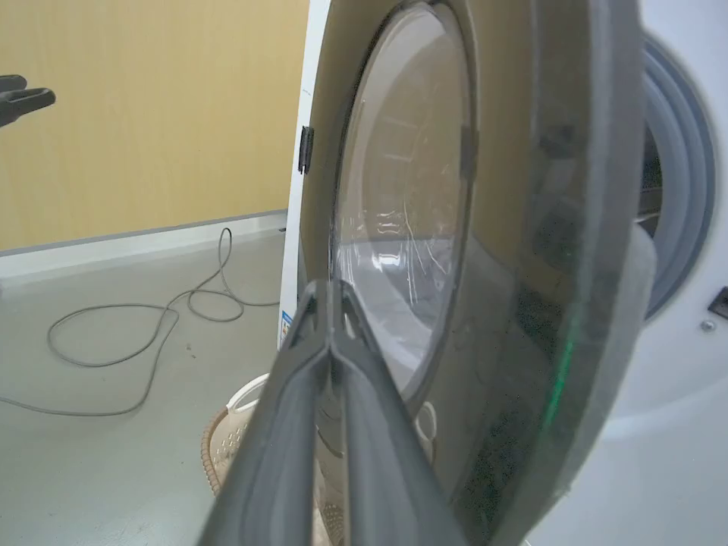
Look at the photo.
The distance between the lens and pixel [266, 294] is 39 in.
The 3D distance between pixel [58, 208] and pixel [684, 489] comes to 46 in.
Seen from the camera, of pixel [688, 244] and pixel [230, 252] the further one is pixel [230, 252].
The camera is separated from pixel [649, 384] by 13 in.
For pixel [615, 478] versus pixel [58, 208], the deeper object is pixel [58, 208].
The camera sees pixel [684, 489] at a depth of 13 in.
